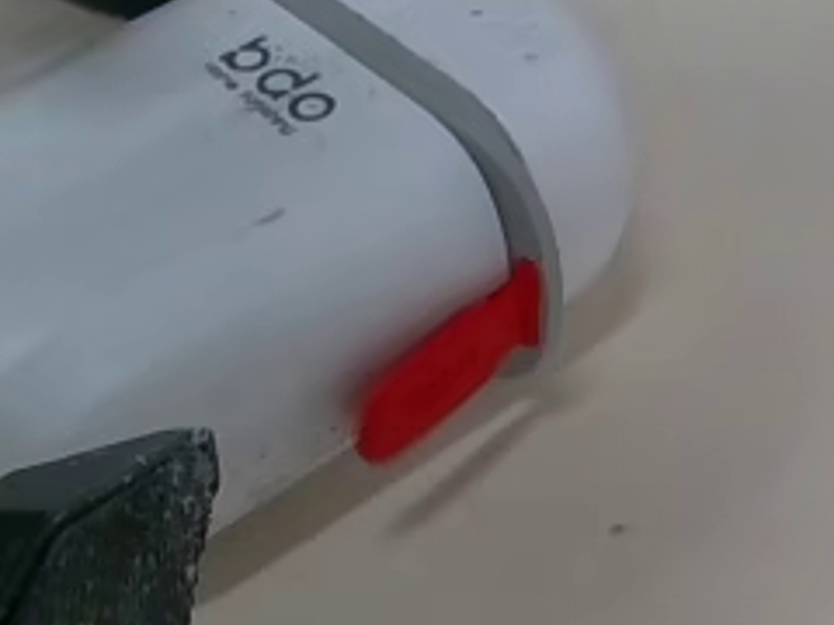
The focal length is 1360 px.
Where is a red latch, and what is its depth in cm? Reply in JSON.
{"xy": [443, 373], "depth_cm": 16.2}
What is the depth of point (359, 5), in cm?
17.4
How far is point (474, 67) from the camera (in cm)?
16.8
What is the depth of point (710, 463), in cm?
17.4
